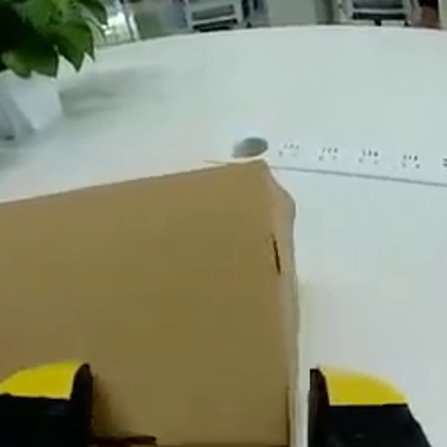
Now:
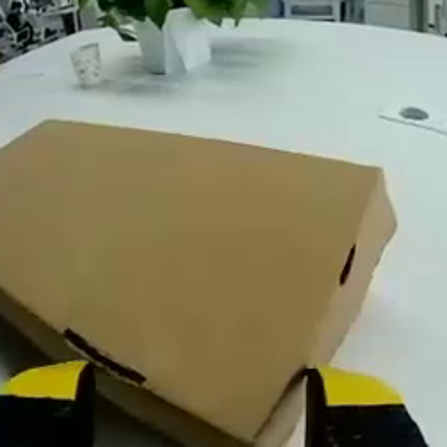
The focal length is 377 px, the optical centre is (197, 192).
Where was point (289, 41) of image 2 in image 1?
[149, 69]
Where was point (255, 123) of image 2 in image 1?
hidden
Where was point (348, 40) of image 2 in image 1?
[212, 54]
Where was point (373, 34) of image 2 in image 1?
[243, 40]
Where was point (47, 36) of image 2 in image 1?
out of view
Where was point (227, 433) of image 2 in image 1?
on the gripper
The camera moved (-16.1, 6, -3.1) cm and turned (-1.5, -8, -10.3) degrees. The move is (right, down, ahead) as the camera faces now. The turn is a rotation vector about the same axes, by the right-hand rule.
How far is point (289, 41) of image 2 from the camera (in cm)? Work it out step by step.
In image 1: (149, 69)
Lens distortion: too large to triangulate
Depth ≈ 81.9 cm
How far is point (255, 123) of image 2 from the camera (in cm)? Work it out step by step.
In image 1: hidden, so can't triangulate
Depth ≈ 46.8 cm
